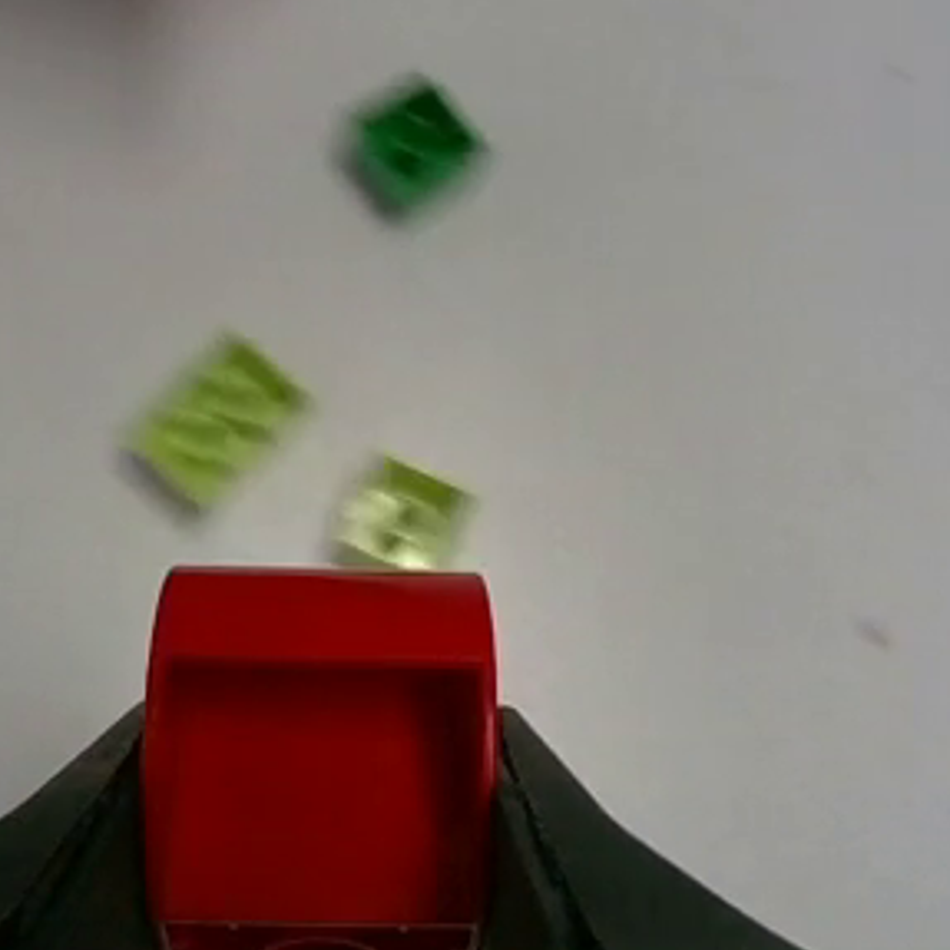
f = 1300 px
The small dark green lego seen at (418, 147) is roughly 0.040 m across.
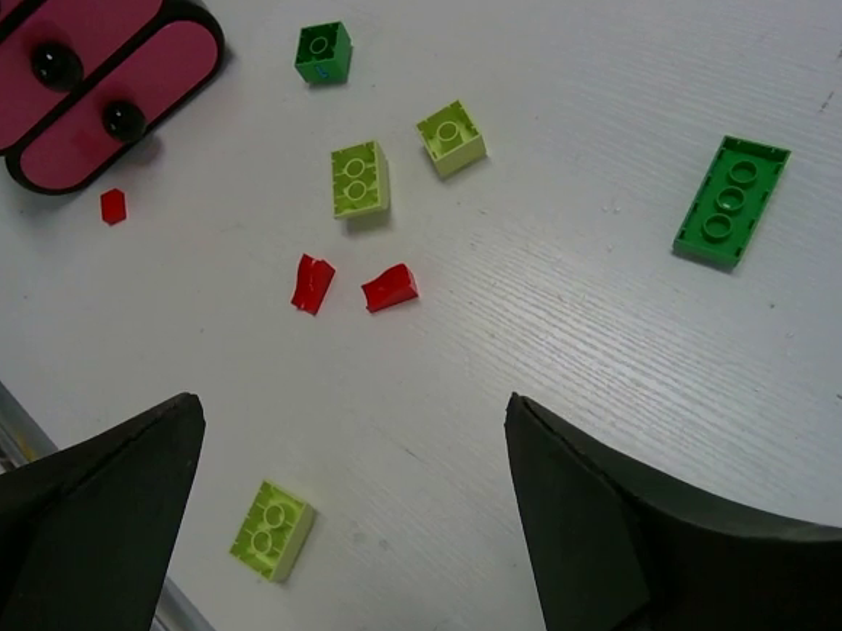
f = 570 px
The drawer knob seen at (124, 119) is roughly 0.031 m across.
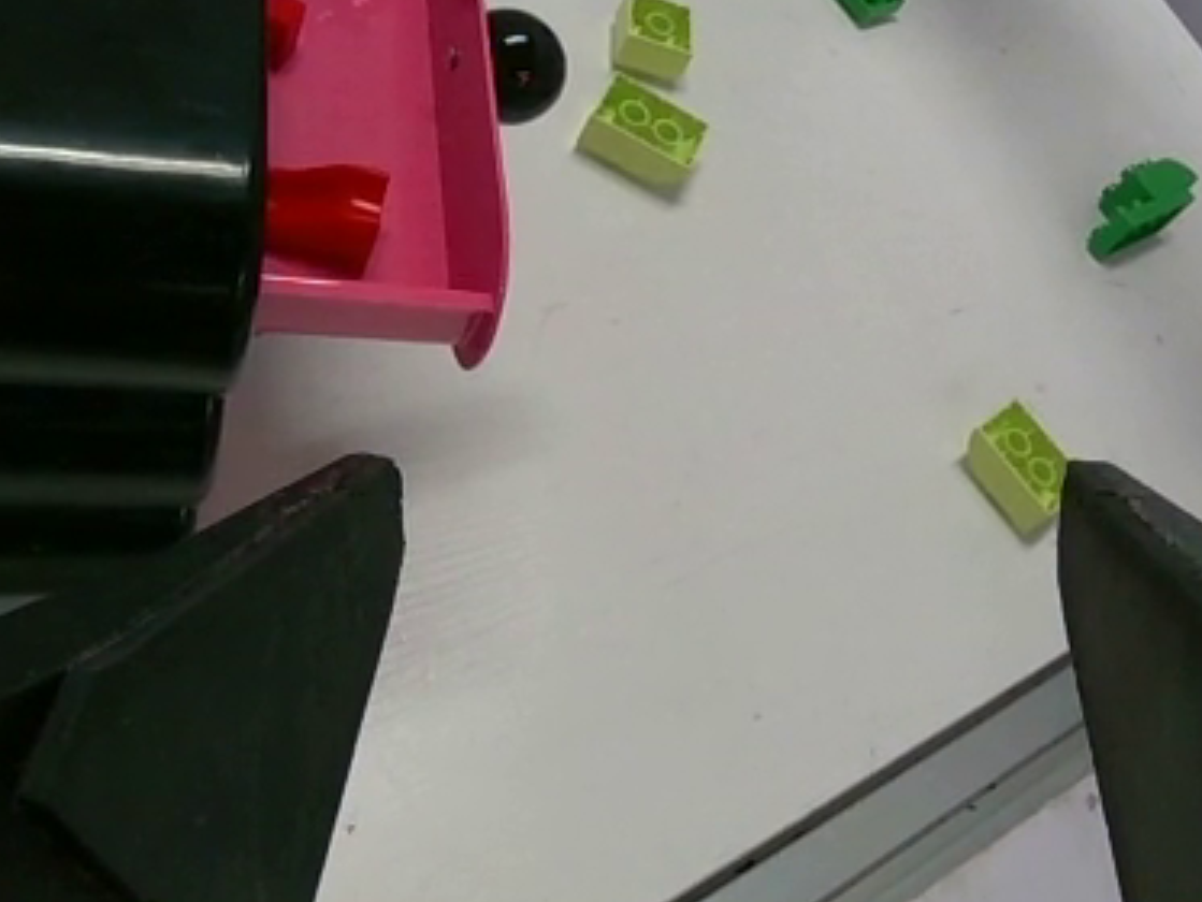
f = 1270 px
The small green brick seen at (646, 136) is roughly 0.047 m across.
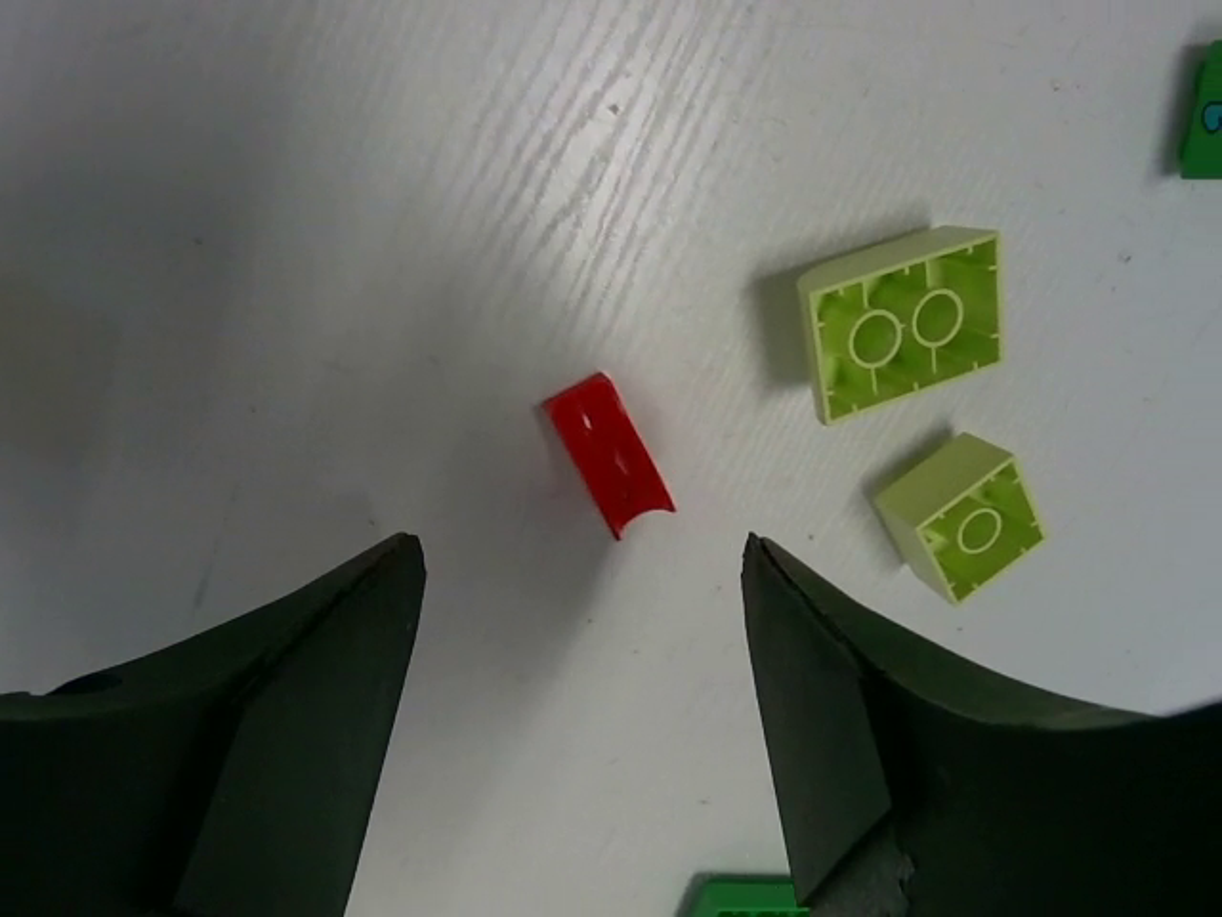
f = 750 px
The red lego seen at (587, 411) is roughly 0.016 m across.
